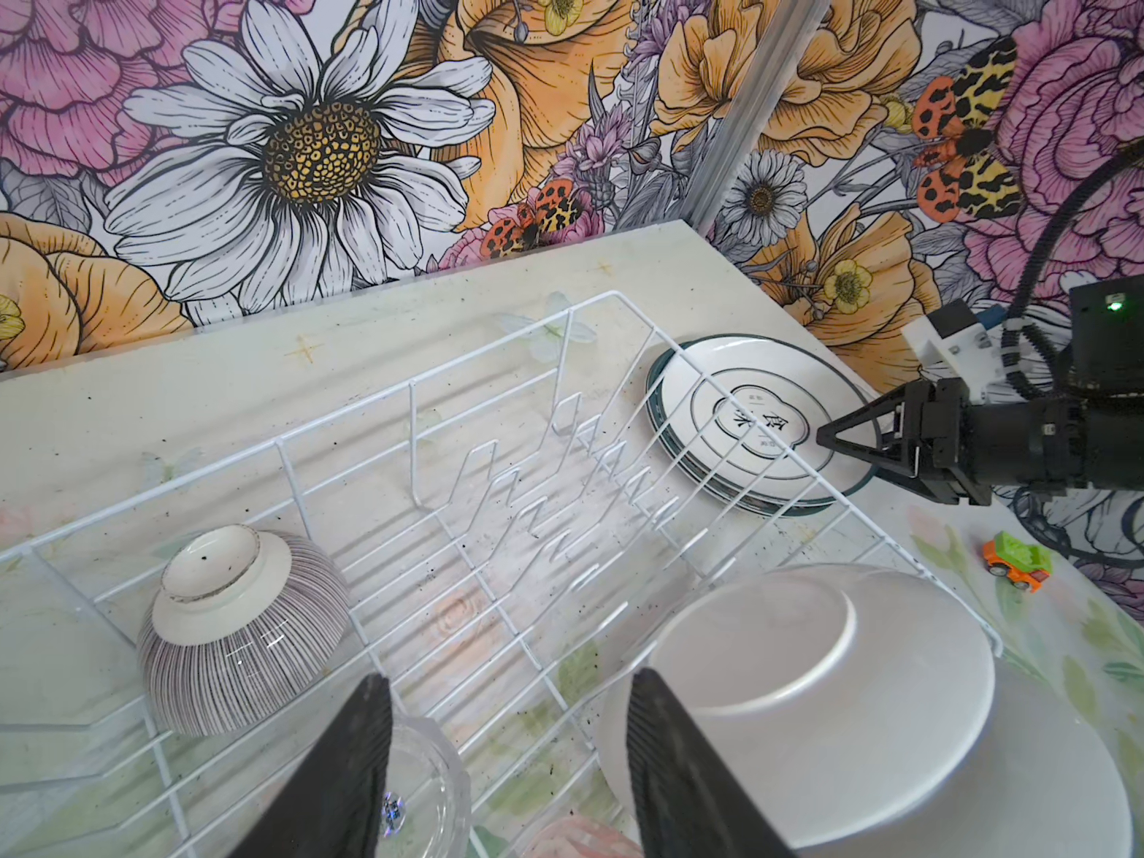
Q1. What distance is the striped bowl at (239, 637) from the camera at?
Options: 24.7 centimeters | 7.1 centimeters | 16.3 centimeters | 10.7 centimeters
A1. 24.7 centimeters

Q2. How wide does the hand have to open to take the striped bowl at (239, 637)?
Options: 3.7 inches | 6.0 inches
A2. 3.7 inches

